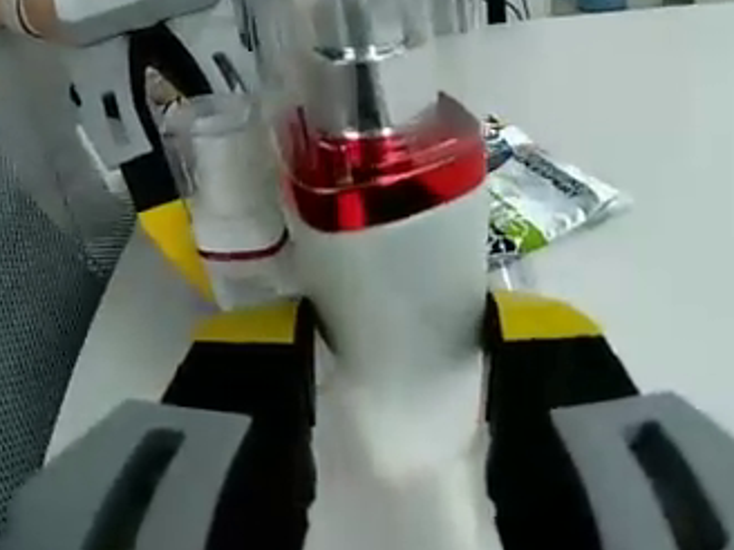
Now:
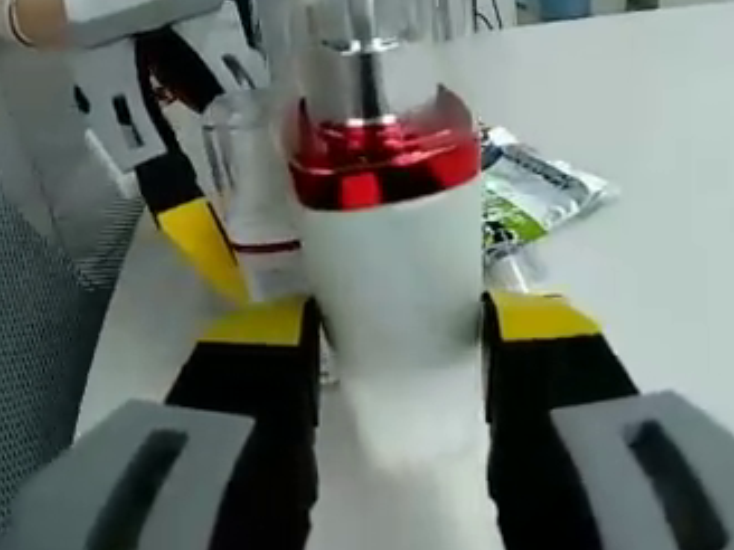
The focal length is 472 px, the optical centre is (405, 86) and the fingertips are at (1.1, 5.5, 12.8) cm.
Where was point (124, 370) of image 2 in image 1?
[121, 359]
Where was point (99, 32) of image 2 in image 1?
[90, 31]
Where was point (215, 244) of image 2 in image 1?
[192, 249]
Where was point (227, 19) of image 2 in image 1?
[222, 15]
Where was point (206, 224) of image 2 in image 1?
[185, 226]
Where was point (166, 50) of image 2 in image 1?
[162, 46]
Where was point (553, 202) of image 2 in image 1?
[560, 210]
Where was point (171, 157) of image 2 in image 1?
[155, 156]
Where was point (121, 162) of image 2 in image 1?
[108, 159]
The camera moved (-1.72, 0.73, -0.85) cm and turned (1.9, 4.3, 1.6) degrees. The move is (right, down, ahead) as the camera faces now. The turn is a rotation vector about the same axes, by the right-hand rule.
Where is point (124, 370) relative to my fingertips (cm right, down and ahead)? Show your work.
Match in image 1: (121, 359)
Lens distortion: too large to triangulate
Depth ≈ 15.9 cm
Right of the camera ≈ -12.9 cm
Down from the camera ≈ 13.1 cm
From the fingertips = (right, down, depth) - fingertips = (-12.9, 13.1, 15.9) - (1.1, 5.5, 12.8) = (-14.0, 7.6, 3.1) cm
Between the fingers? no
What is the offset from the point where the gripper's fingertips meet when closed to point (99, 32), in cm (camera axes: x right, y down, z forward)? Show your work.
Match in image 1: (90, 31)
Lens distortion: too large to triangulate
Depth ≈ 16.7 cm
Right of the camera ≈ -12.8 cm
Down from the camera ≈ -2.3 cm
From the fingertips = (right, down, depth) - fingertips = (-12.8, -2.3, 16.7) - (1.1, 5.5, 12.8) = (-13.9, -7.8, 3.9) cm
Between the fingers? no
